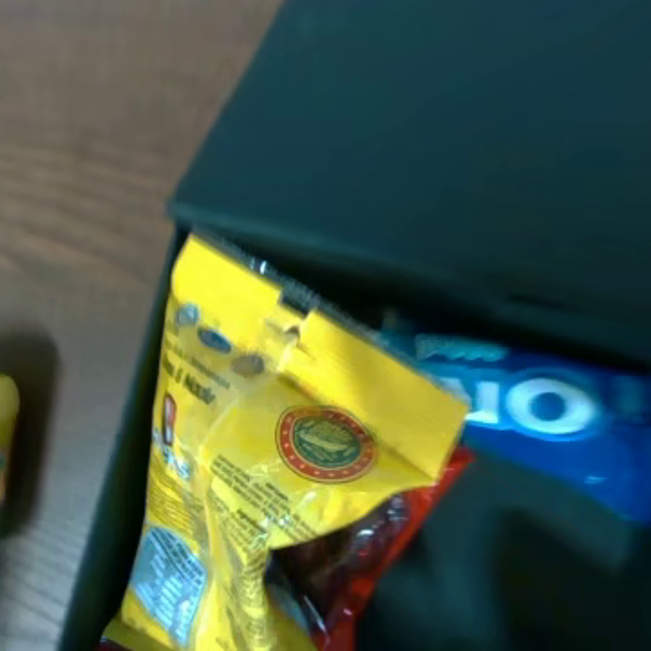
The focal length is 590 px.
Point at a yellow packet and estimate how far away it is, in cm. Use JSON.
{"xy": [302, 425], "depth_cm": 18.6}
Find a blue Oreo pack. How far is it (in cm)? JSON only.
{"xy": [575, 418], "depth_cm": 21.3}
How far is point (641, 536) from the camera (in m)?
0.229
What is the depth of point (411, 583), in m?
0.253
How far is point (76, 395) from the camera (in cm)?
30.7
